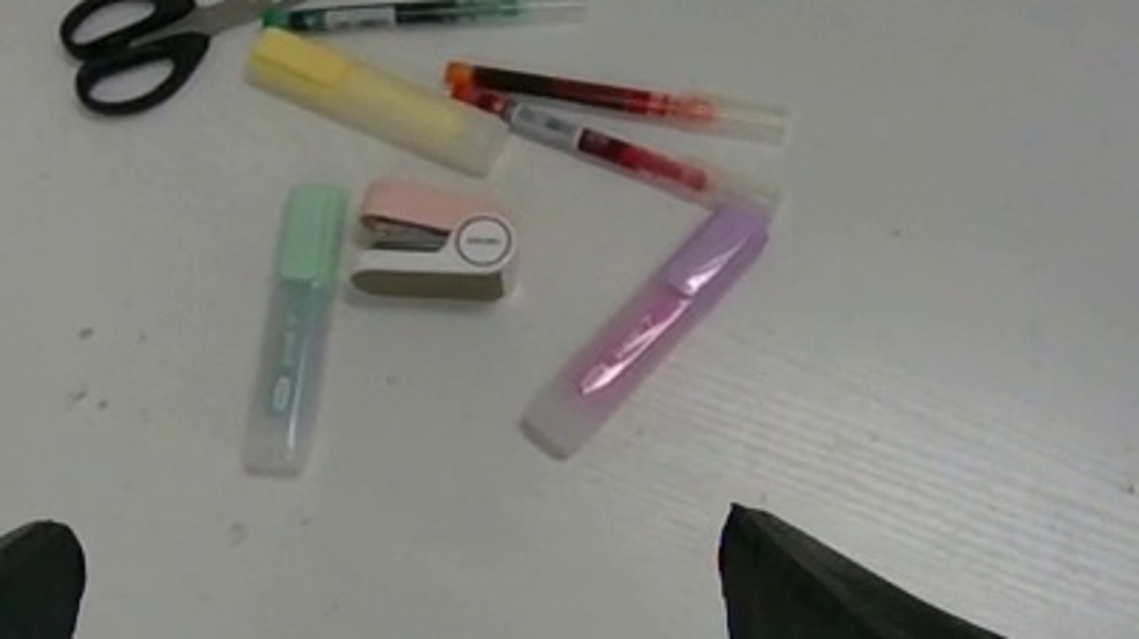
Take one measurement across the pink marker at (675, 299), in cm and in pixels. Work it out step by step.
True size ≈ 13.9 cm
Endpoints: (538, 444), (775, 196)
Size in pixels = √((775 − 538)² + (444 − 196)²) = 343 px
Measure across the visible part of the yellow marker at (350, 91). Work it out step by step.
True size ≈ 11.5 cm
Endpoints: (253, 50), (499, 154)
Size in pixels = √((499 − 253)² + (154 − 50)²) = 267 px
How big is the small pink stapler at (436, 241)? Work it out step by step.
True size ≈ 5.7 cm
Endpoints: (369, 238), (514, 245)
Size in pixels = √((514 − 369)² + (245 − 238)²) = 145 px
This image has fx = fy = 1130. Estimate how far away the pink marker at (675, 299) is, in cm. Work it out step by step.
Distance from the camera = focal length × true size ÷ size in pixels = 1130 × 13.9 ÷ 343 = 45.8 cm
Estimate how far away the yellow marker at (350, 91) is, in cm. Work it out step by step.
Distance from the camera = focal length × true size ÷ size in pixels = 1130 × 11.5 ÷ 267 = 48.7 cm
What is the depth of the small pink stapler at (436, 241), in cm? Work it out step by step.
Distance from the camera = focal length × true size ÷ size in pixels = 1130 × 5.7 ÷ 145 = 44.4 cm
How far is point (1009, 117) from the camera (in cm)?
44.6
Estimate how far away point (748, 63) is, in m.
0.465
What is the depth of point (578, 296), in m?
0.442
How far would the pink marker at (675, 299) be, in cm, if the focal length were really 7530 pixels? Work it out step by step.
Distance from the camera = focal length × true size ÷ size in pixels = 7530 × 13.9 ÷ 343 = 305.2 cm
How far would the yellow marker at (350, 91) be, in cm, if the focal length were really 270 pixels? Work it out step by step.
Distance from the camera = focal length × true size ÷ size in pixels = 270 × 11.5 ÷ 267 = 11.6 cm
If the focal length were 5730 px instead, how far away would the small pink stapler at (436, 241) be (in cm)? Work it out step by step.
Distance from the camera = focal length × true size ÷ size in pixels = 5730 × 5.7 ÷ 145 = 225.2 cm
